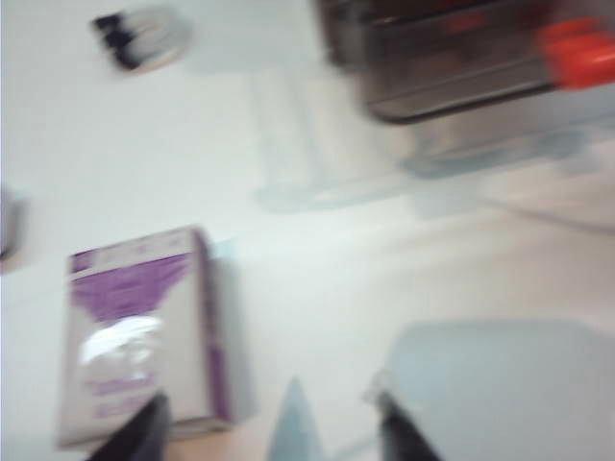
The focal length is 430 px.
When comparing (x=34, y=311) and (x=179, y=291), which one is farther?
(x=34, y=311)

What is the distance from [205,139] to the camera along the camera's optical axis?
24.4 cm

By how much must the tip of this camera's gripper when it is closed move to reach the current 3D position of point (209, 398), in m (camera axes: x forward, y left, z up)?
(0.049, 0.026, -0.017)

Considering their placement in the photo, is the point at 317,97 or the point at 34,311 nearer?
the point at 34,311

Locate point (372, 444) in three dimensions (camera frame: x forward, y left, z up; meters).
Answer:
(0.154, -0.020, -0.075)

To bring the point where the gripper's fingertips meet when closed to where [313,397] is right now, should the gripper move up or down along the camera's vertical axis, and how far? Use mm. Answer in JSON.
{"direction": "down", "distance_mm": 25}

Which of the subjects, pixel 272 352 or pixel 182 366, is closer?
pixel 182 366

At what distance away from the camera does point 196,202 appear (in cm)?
22.2

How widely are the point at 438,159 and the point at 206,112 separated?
135mm

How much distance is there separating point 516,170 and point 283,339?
0.130 metres

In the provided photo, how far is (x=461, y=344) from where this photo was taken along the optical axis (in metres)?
0.167

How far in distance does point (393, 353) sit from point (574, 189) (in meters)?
0.109

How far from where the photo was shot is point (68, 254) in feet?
0.717

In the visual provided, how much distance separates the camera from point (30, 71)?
304 mm

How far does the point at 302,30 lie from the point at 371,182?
0.131 metres

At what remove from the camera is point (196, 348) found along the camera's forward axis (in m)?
0.150

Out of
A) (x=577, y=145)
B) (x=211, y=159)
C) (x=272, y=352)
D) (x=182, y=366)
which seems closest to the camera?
(x=182, y=366)

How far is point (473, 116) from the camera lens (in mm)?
222

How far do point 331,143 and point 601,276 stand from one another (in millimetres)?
134

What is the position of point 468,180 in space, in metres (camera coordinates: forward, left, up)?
(0.204, -0.071, 0.024)

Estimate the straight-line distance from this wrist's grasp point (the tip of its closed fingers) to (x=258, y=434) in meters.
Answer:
0.078

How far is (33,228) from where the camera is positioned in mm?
230

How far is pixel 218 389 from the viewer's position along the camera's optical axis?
155 millimetres

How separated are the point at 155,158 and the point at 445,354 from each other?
180 mm

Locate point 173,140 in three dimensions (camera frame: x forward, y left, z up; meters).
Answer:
(0.248, 0.081, 0.052)

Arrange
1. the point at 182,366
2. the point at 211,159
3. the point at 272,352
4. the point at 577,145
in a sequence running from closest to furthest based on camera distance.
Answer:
the point at 182,366 → the point at 272,352 → the point at 577,145 → the point at 211,159

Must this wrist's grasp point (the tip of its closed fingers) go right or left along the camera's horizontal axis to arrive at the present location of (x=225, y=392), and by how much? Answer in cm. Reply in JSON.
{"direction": "left", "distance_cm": 2.5}
